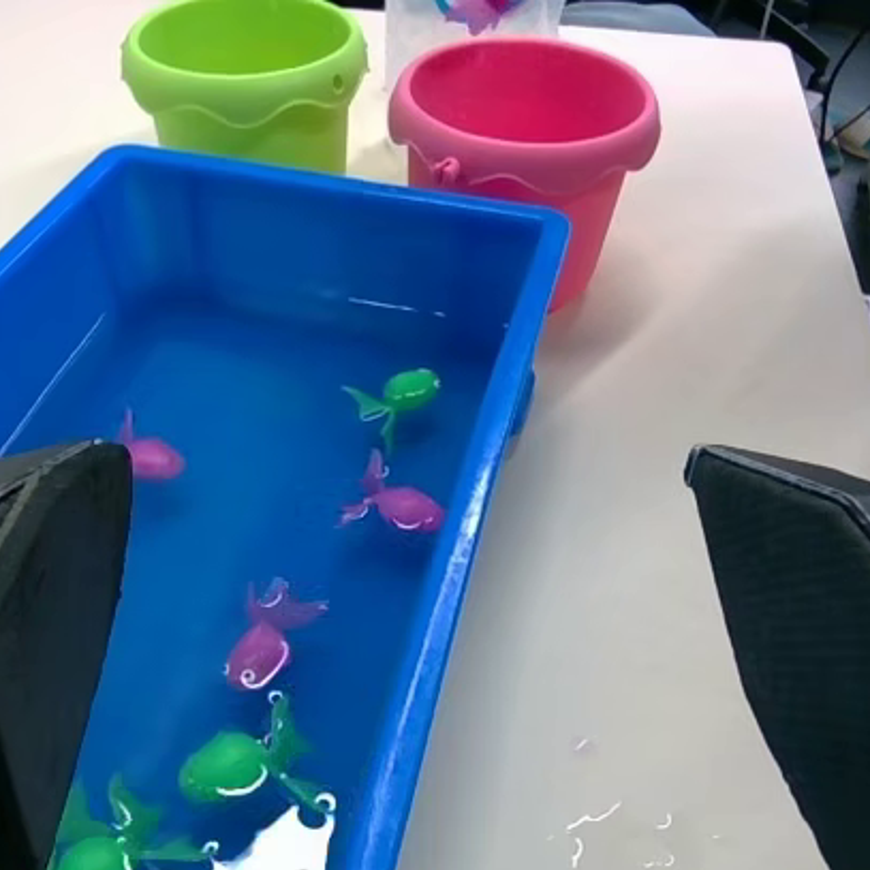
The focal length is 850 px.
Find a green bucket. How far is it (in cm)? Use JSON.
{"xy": [251, 80], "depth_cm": 35.7}
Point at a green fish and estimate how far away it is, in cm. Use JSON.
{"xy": [231, 764], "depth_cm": 22.6}
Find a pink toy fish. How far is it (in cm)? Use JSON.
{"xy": [261, 653], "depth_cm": 25.8}
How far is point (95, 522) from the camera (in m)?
0.084
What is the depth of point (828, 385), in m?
0.370
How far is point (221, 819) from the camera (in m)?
0.227
